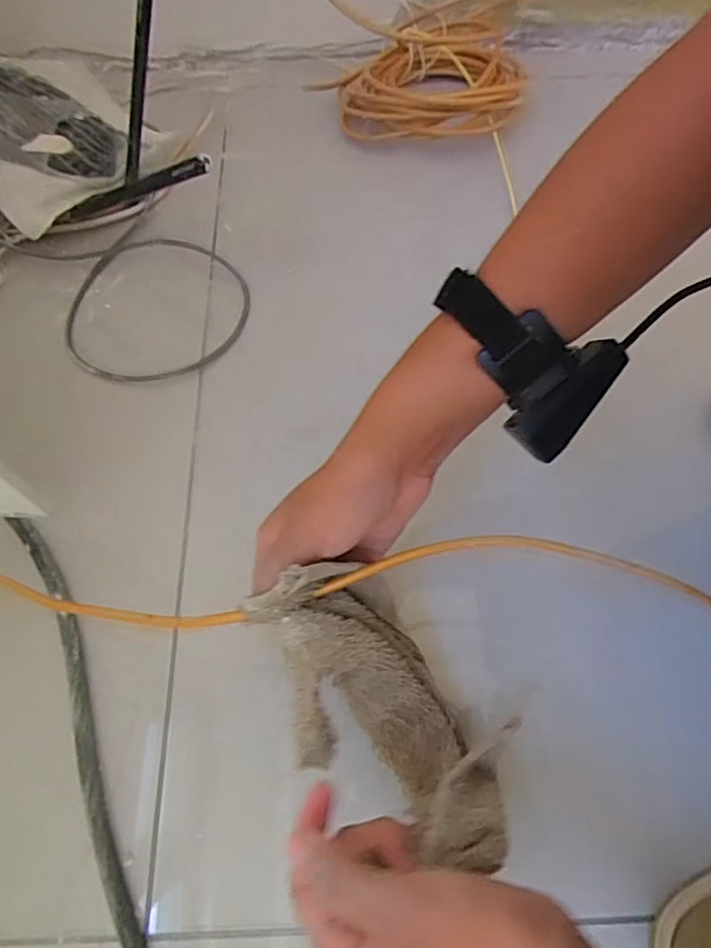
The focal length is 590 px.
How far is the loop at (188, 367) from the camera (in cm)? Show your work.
Endpoints: (67, 313), (250, 313)
True size ~ 16.4 cm
Size in pixels = 250 - 67 = 183 px
Depth = focal length * true size / size in pixels = 590 * 16.4 / 183 = 52.9 cm
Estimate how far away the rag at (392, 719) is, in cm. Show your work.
Endpoints: (288, 569), (489, 875)
True size ~ 19.0 cm
Size in pixels = sqrt((489 - 288)**2 + (875 - 569)**2) = 366 px
Depth = focal length * true size / size in pixels = 590 * 19.0 / 366 = 30.6 cm
